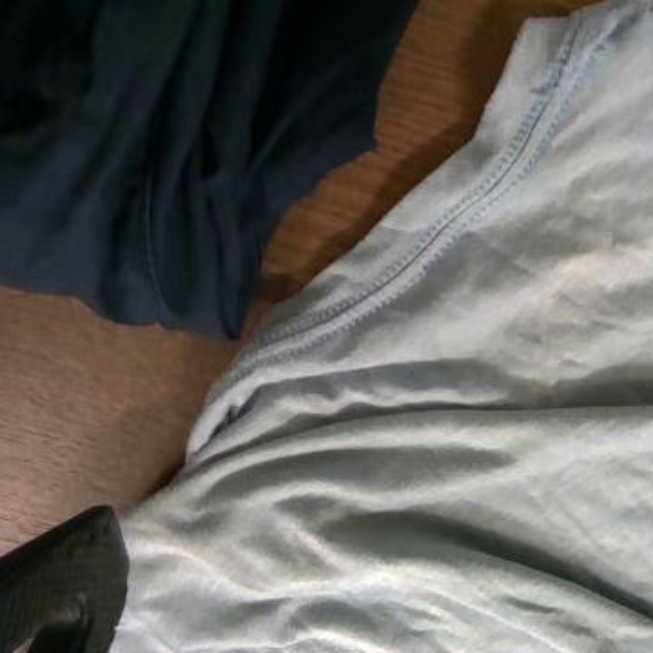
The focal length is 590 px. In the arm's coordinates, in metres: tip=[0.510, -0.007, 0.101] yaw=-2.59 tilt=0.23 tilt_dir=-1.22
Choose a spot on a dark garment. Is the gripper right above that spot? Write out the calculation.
Dark garment: pixel (84, 142)
Where the gripper would land: (398, 357)
Gap right in the picture ≈ -0.076 m
Gap up in the picture ≈ 0.066 m
Picture right, in the arm's axes = (cos(yaw), sin(yaw)) = (cos(-2.59), sin(-2.59)) = (-0.852, -0.524)
Picture up, in the arm's axes = (-sin(yaw), cos(yaw)) = (0.524, -0.852)
Move = gap right * picture right + gap up * picture up = -0.076 * (-0.852, -0.524) + 0.066 * (0.524, -0.852) = (0.099, -0.016) m
Goal = tip + move = (0.510, -0.007) + (0.099, -0.016) = (0.609, -0.023) m
Length of the move = sqrt(0.099^2 + (-0.016)^2) = 0.100 m
Lined up (within 0.02 m)? 0.100 >= 0.02, so no
